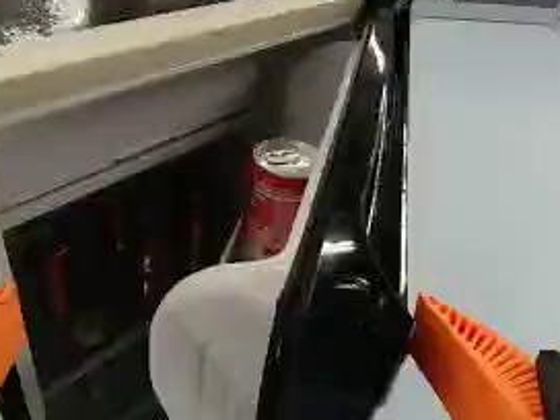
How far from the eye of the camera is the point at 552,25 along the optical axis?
3934mm

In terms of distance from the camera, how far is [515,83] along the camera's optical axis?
2.770 metres

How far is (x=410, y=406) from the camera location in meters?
1.020

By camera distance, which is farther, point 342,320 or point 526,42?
point 526,42

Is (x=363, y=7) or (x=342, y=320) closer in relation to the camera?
(x=342, y=320)

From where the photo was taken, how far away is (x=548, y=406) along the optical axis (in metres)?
0.126

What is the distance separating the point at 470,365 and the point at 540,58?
3.573 metres

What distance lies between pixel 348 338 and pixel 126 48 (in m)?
0.234

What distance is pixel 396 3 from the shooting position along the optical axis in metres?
0.493

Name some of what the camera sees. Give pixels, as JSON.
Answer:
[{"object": "red can", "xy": [274, 198]}]

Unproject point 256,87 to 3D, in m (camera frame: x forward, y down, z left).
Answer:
(0.575, -0.143, 0.028)

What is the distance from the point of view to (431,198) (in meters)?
1.720

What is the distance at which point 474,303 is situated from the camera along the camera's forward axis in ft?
4.334

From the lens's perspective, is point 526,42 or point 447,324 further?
point 526,42

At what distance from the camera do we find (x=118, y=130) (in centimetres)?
43.2

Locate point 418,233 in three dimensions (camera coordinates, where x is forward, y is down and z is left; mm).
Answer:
(1540, 73, -413)

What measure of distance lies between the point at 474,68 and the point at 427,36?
61.9 cm

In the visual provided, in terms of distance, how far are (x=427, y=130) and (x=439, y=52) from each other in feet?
3.873
